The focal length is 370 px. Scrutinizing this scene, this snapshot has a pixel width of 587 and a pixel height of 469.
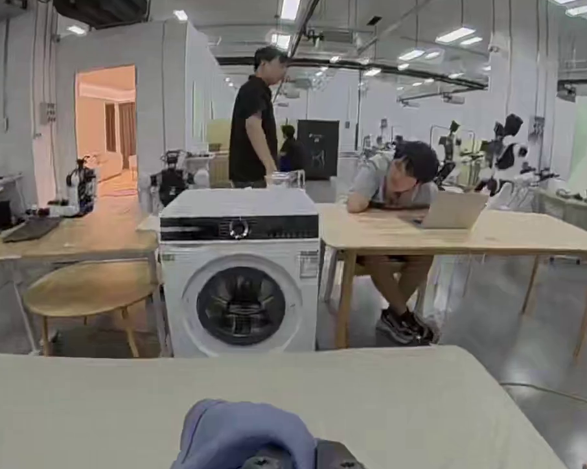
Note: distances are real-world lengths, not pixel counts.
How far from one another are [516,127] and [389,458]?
4.01m

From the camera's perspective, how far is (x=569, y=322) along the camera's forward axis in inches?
86.00

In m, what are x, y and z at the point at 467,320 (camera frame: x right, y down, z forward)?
(1.179, 0.561, 2.262)

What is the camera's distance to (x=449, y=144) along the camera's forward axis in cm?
590.8

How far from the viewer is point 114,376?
0.80 metres

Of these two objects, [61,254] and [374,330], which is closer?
[61,254]

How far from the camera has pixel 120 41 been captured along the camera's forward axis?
5.16m

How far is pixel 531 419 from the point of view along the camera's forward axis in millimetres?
1319

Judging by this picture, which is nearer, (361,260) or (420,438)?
(420,438)

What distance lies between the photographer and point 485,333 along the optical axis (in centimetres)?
208.0

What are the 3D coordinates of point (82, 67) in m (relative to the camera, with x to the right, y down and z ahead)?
(-3.467, -2.871, 5.159)

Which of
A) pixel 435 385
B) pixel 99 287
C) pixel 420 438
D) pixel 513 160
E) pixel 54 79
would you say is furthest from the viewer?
pixel 54 79

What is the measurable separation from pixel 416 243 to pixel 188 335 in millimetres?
965

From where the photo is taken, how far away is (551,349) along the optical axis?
1.86 meters

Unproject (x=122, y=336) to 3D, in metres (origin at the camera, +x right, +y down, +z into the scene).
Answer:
(-0.994, 0.565, 1.930)

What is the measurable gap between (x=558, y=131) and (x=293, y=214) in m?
6.31

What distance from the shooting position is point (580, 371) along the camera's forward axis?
1623 millimetres

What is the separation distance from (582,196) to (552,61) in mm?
3072

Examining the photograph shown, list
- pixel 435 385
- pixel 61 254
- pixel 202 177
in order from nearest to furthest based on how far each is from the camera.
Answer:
pixel 435 385
pixel 61 254
pixel 202 177

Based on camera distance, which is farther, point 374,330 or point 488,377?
point 374,330

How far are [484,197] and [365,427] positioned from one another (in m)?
1.22

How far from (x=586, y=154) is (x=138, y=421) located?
5.34 m

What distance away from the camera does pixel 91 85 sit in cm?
567.9
